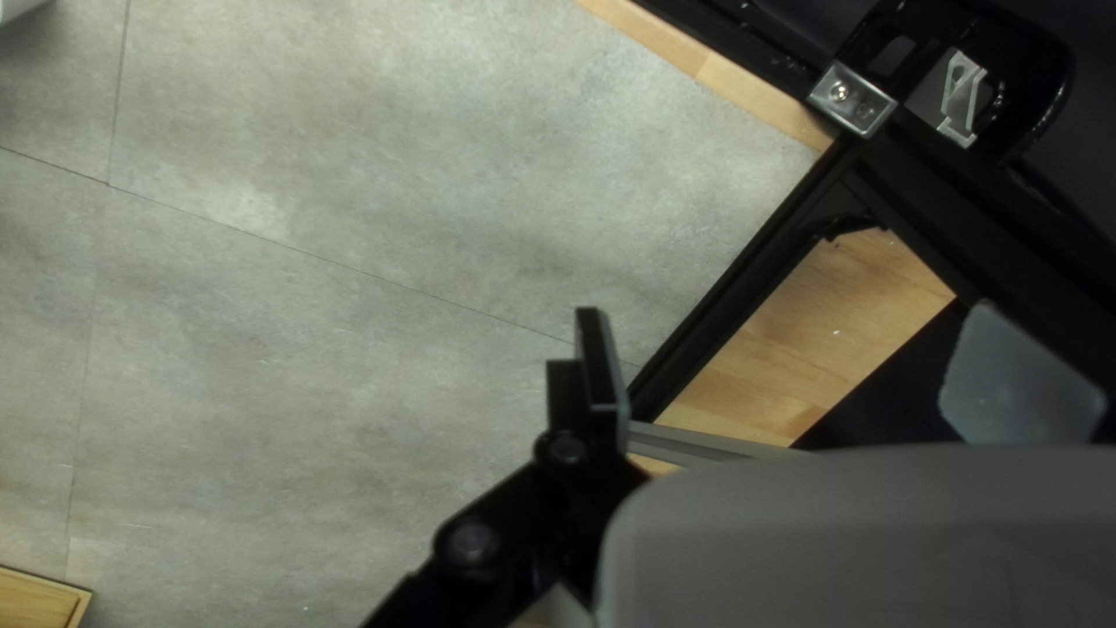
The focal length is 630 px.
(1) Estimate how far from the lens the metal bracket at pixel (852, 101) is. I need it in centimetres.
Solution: 29 cm.
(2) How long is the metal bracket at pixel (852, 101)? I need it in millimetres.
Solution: 35 mm.
